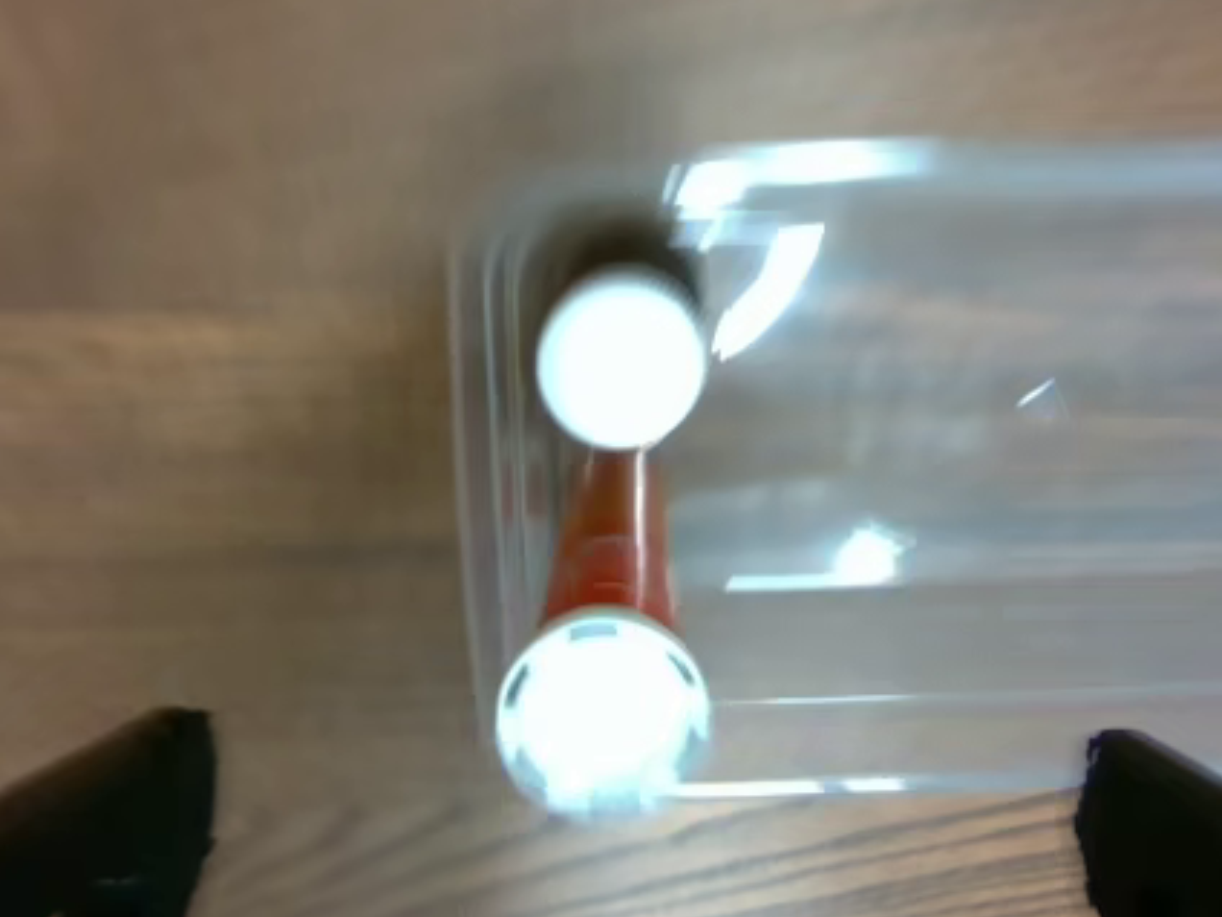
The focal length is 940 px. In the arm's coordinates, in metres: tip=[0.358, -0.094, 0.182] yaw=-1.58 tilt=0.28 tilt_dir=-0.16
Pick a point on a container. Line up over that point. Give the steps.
Container: at (1111, 459)
Where the gripper would land: (623, 591)
Offset right in the picture ≈ 0.154 m
Offset up in the picture ≈ -0.008 m, ignoring height (the point only appears above the landing spot because of the viewpoint)
Picture right, in the arm's axes = (cos(yaw), sin(yaw)) = (cos(-1.58), sin(-1.58)) = (-0.009, -1.000)
Picture up, in the arm's axes = (-sin(yaw), cos(yaw)) = (1.000, -0.009)
Move = offset right · picture right + offset up · picture up = 0.154 · (-0.009, -1.000) + (-0.008) · (1.000, -0.009) = (-0.009, -0.154) m
New position = tip + move = (0.358, -0.094) + (-0.009, -0.154) = (0.349, -0.248) m
Length of the move = √((-0.009)² + (-0.154)²) = 0.154 m
Lined up before moving (within 0.02 m)? 0.154 ≥ 0.02, so no
